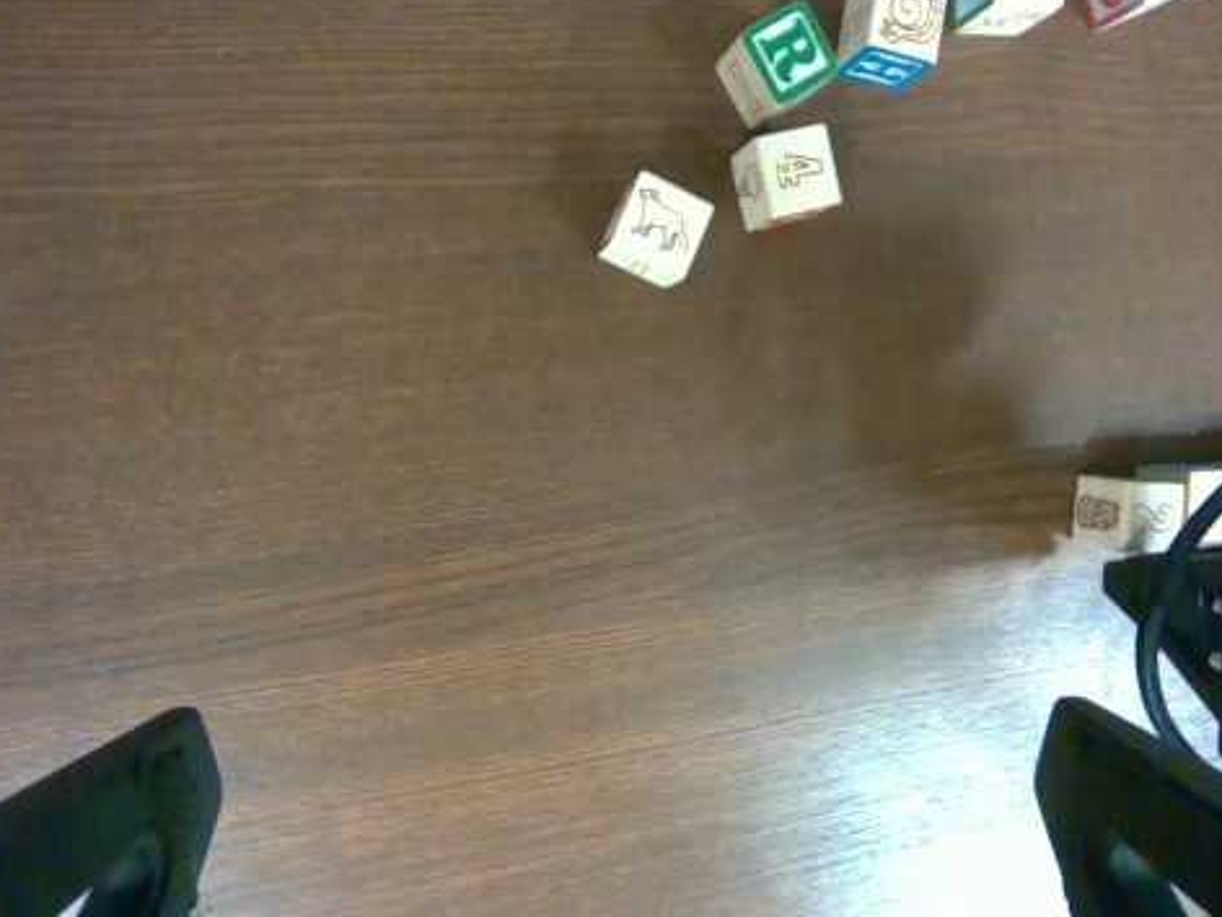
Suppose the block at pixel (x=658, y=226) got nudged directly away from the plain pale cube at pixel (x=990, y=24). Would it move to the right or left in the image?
left
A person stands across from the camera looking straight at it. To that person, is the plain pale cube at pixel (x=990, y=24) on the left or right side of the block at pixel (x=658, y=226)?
left
